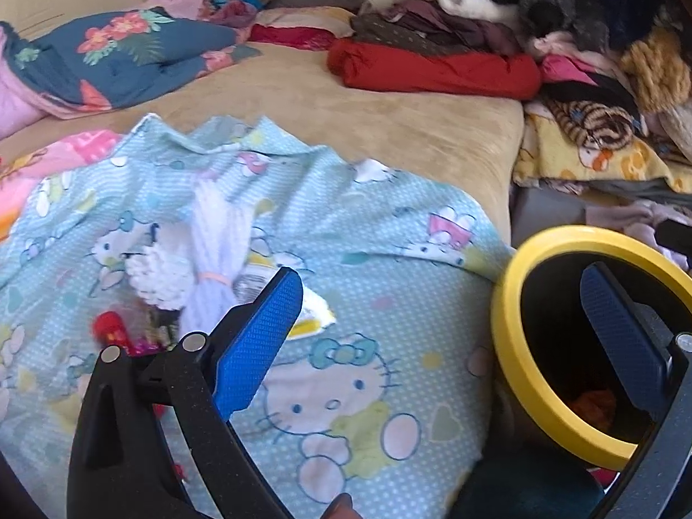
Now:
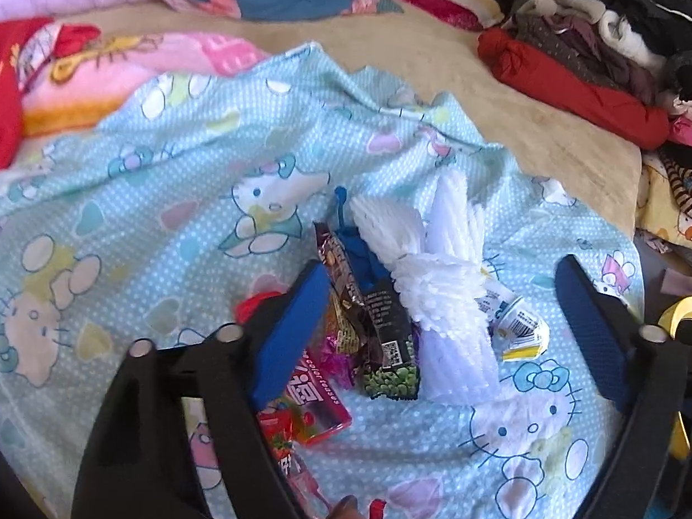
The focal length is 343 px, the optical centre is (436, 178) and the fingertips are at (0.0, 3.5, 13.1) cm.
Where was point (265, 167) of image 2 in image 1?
[112, 226]
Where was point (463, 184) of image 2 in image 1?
[215, 197]
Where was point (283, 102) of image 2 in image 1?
[125, 172]
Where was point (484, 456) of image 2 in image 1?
[276, 433]
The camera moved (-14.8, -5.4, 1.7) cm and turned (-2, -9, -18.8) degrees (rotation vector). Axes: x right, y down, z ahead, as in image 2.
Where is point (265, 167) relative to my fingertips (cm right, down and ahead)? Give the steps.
Match in image 1: (112, 226)
Lens distortion: too large to triangulate
Depth by eye ≈ 26.2 cm
Right of the camera ≈ -14.4 cm
Down from the camera ≈ -0.9 cm
From the fingertips = (right, down, depth) − fingertips = (-14.4, -0.9, 26.2) − (0.0, 3.5, 13.1) = (-14.4, -4.4, 13.1) cm
Between the fingers? no
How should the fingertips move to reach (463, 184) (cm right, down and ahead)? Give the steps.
Match in image 1: (215, 197)
Lens distortion: too large to triangulate
Depth by eye ≈ 22.7 cm
Right of the camera = (x − centre x) × depth ÷ focal length = (463 − 436) × 22.7 ÷ 343 = 1.8 cm
Down from the camera = (y − centre y) × depth ÷ focal length = (184 − 178) × 22.7 ÷ 343 = 0.4 cm
From the fingertips = (right, down, depth) − fingertips = (1.8, 0.4, 22.7) − (0.0, 3.5, 13.1) = (1.8, -3.1, 9.6) cm
Between the fingers? no
